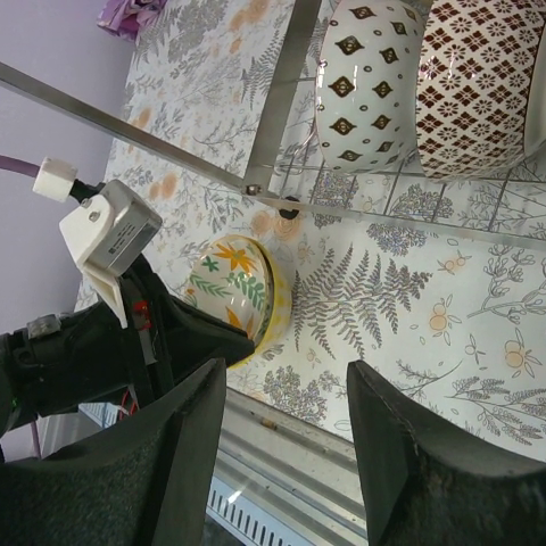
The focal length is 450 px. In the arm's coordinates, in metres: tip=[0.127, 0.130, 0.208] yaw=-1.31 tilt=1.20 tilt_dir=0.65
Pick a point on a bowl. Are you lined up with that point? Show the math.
Bowl: at (370, 48)
Where the gripper would land if lowered straight down: (503, 342)
Offset right in the image ≈ -0.014 m
Offset up in the image ≈ 0.157 m
Image right, in the arm's axes = (cos(yaw), sin(yaw)) = (cos(-1.31), sin(-1.31)) = (0.258, -0.966)
Image up, in the arm's axes = (-sin(yaw), cos(yaw)) = (0.966, 0.258)
Move = offset right × image right + offset up × image up = -0.014 × (0.258, -0.966) + 0.157 × (0.966, 0.258) = (0.148, 0.054) m
Goal = tip + move = (0.127, 0.130) + (0.148, 0.054) = (0.275, 0.184) m
Distance to move = √(0.148² + 0.054²) = 0.158 m
Lined up (within 0.02 m)? 0.158 ≥ 0.02, so no
